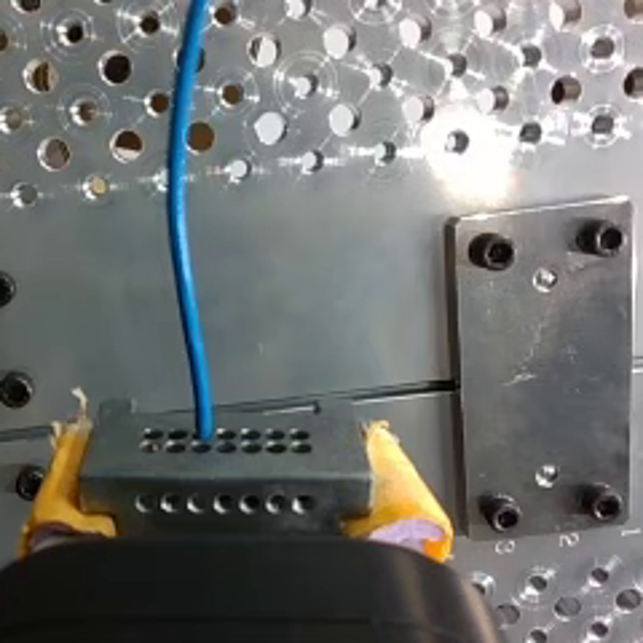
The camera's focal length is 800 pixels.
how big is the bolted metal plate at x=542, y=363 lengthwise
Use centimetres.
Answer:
Around 10.0 centimetres.
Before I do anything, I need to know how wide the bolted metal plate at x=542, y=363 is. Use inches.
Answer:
Around 2.0 inches.
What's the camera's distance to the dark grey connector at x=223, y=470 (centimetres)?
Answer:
Around 10.9 centimetres.
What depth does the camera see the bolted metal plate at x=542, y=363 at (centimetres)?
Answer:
Around 23.6 centimetres.
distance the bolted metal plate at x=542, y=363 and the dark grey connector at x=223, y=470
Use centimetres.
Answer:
Around 15.9 centimetres.
